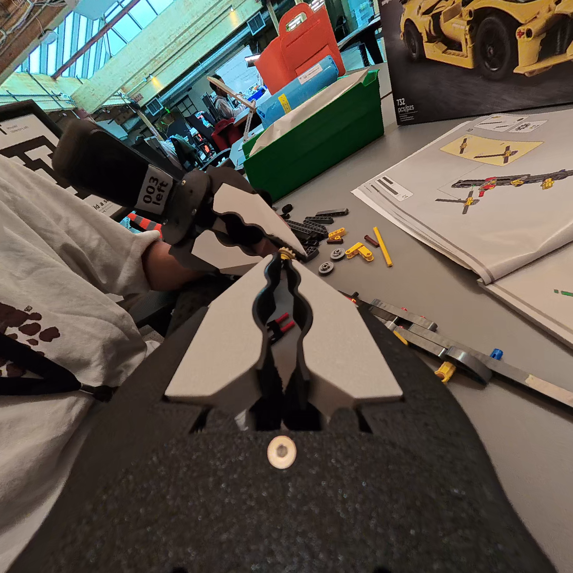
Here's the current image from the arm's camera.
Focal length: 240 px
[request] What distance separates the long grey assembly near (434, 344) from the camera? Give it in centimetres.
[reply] 16.7 cm
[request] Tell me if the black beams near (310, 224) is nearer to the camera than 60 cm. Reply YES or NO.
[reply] YES
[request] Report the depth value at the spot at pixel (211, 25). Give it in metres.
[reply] 4.811 m
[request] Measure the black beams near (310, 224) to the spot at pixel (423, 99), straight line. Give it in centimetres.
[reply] 28.7 cm
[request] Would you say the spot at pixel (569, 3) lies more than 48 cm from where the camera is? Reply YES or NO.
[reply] NO
